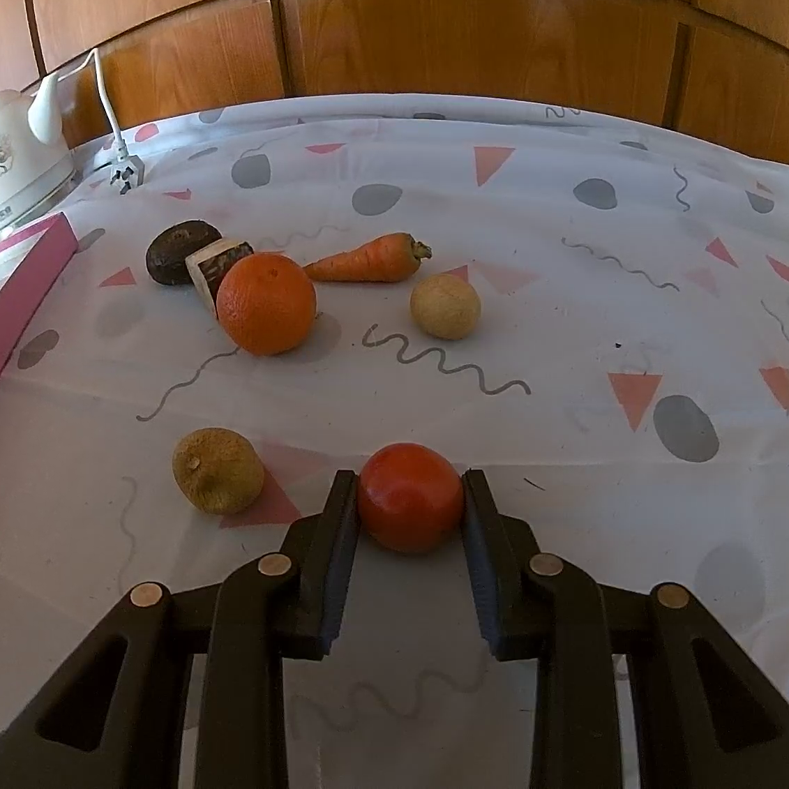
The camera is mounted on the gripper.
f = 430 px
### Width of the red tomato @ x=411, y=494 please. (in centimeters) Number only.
2.7

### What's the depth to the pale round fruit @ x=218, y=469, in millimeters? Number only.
106

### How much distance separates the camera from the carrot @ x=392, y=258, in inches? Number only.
7.2

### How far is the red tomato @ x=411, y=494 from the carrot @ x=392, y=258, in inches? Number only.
4.4

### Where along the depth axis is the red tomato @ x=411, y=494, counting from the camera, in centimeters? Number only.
10.2

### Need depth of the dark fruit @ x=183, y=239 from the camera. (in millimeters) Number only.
189

